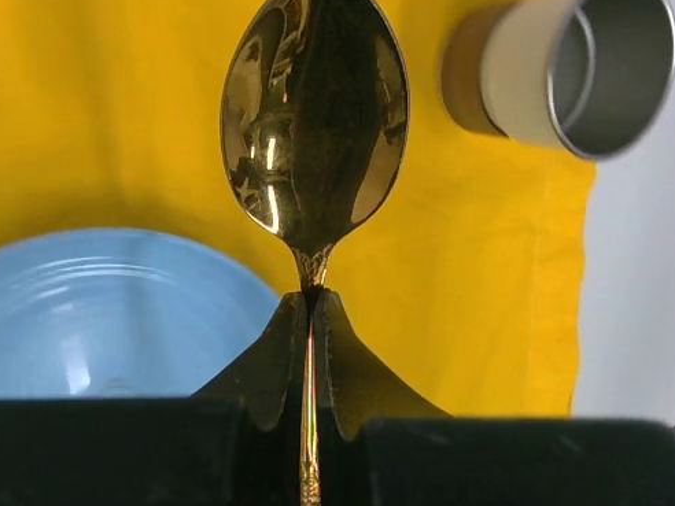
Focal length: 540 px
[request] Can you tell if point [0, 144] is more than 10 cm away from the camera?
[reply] Yes
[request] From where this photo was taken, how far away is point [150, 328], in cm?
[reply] 24.7
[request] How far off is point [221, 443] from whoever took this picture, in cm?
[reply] 3.5
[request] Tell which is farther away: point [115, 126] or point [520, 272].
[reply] point [520, 272]
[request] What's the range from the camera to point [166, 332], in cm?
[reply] 25.1
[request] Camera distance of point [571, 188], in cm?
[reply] 35.2
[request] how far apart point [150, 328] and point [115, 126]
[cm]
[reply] 9.3
